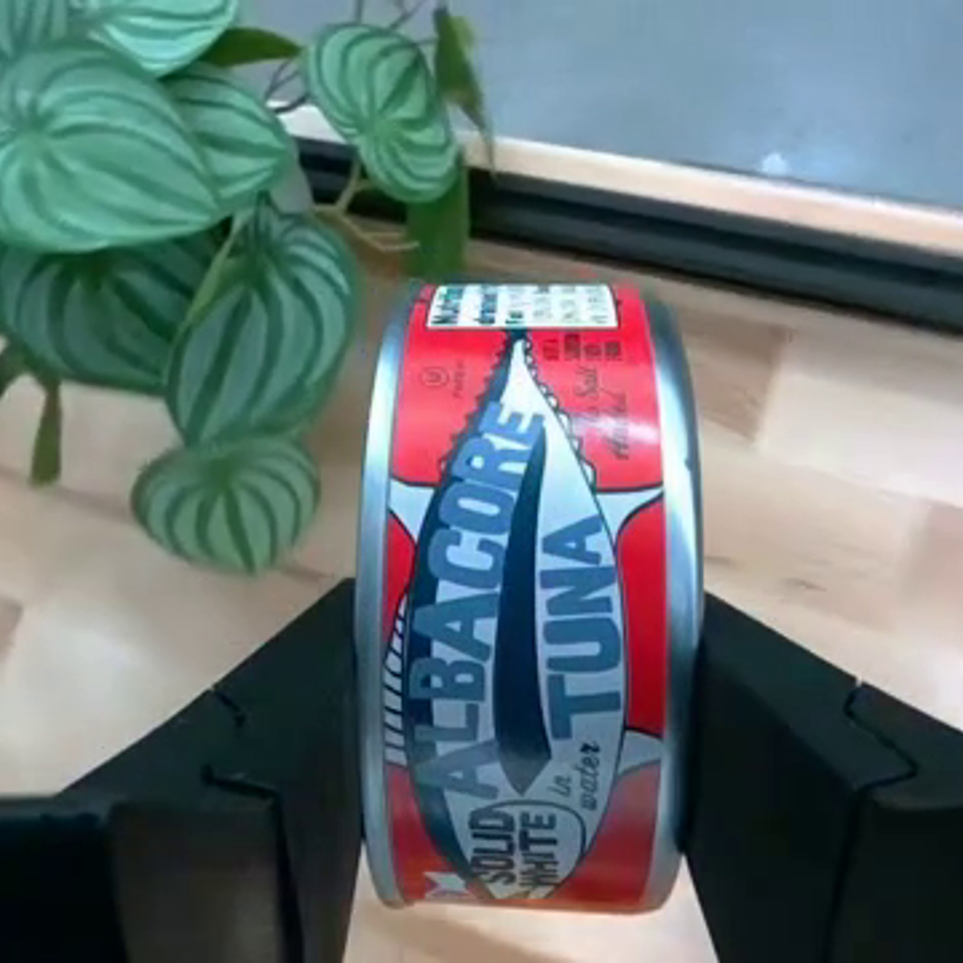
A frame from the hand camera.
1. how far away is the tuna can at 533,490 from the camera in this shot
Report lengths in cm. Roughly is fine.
9 centimetres
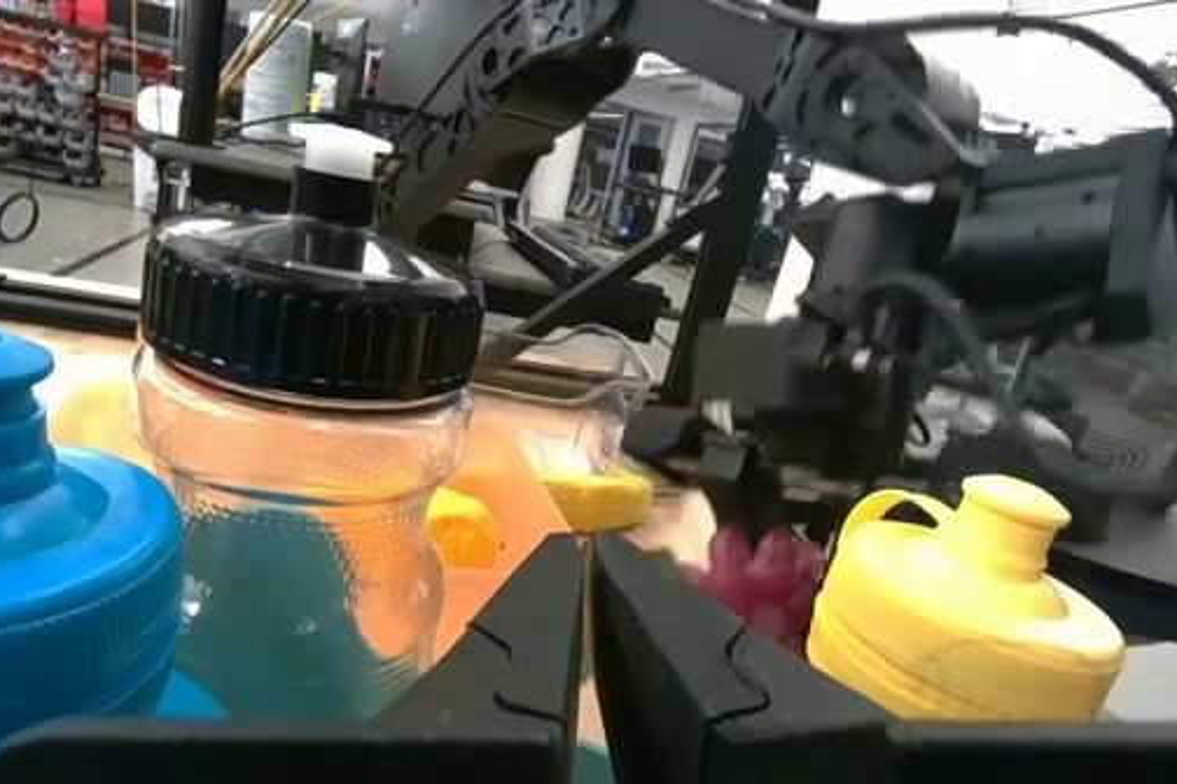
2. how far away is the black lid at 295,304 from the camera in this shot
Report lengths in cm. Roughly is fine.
13 centimetres
